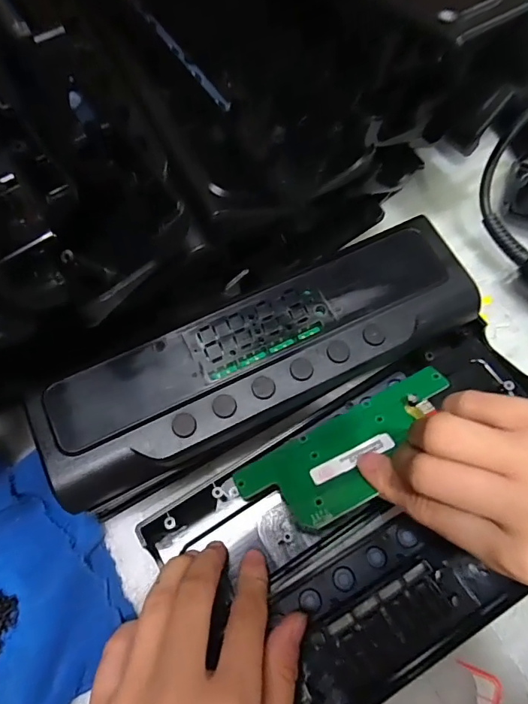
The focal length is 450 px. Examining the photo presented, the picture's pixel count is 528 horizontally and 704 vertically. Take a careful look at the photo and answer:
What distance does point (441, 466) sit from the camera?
0.189m

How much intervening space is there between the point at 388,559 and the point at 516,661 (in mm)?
82

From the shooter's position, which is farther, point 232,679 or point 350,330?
point 350,330

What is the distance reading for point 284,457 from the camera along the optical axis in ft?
0.858

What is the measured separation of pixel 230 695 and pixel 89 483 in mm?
109

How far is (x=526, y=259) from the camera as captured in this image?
0.997 ft

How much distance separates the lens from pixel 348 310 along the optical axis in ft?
0.805

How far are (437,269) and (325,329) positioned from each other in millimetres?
76

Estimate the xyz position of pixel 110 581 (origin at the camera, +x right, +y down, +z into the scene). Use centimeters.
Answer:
(-8.5, 12.7, 24.7)

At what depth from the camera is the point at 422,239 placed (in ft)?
0.863

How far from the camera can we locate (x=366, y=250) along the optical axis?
0.841ft

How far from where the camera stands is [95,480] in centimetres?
21.7

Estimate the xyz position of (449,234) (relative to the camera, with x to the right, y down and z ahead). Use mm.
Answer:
(138, -87, 341)

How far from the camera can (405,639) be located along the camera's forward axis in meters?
0.239

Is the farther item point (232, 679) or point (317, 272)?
point (317, 272)

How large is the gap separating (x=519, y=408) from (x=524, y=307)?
15.0cm

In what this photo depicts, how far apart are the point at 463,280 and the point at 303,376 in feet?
0.364

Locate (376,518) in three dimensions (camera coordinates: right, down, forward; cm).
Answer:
(6.5, 9.6, 26.0)

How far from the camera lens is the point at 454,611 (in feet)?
0.796

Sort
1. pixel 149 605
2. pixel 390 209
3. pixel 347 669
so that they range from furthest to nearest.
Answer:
pixel 390 209 → pixel 347 669 → pixel 149 605

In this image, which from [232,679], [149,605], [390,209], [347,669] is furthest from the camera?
[390,209]

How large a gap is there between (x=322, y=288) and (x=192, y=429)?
4.04 inches

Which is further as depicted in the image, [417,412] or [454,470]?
[417,412]
